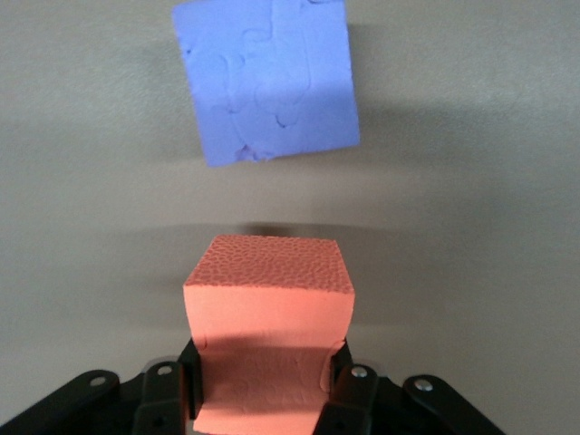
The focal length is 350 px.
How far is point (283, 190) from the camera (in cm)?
20.0
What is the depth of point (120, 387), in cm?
11.1
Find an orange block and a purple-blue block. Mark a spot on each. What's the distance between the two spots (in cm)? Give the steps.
Orange block: at (270, 299), depth ≈ 12.4 cm
Purple-blue block: at (266, 62), depth ≈ 12.8 cm
Offset across the image ≈ 8.5 cm
Depth offset = 12.8 - 12.4 = 0.4 cm
Straight-line distance = √(offset across the image² + depth offset²) = √(8.5² + 0.4²) = 8.5 cm
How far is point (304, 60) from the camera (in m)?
0.128
